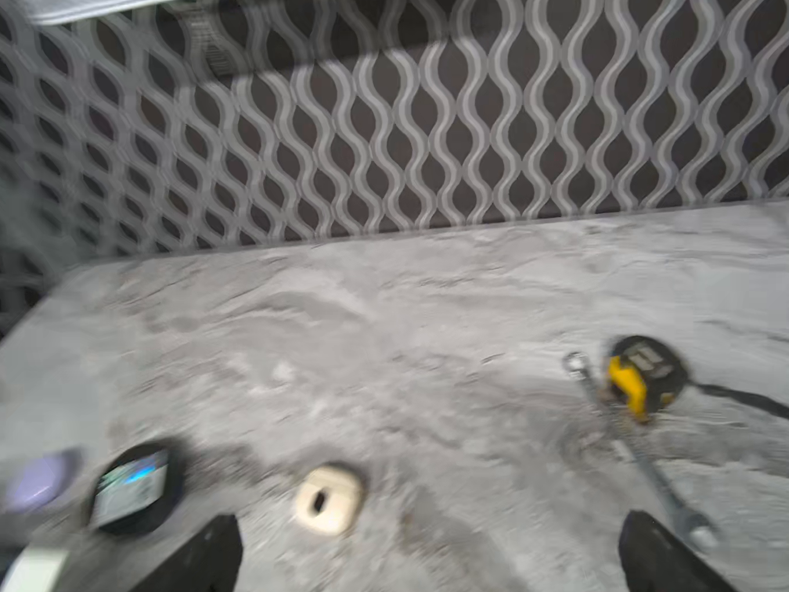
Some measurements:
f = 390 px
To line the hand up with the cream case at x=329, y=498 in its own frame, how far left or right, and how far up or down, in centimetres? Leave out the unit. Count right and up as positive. -8.9, -18.3
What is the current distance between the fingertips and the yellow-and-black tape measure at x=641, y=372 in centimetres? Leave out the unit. 31.3
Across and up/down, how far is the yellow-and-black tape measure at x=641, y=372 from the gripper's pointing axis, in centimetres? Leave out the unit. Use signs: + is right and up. 18.3, -10.9
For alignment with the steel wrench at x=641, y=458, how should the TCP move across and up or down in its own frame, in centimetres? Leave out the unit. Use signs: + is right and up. 17.4, -16.0
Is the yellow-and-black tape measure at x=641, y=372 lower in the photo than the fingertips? no
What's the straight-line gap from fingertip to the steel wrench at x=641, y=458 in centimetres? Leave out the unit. 29.9
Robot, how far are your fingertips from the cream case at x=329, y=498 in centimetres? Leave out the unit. 26.1
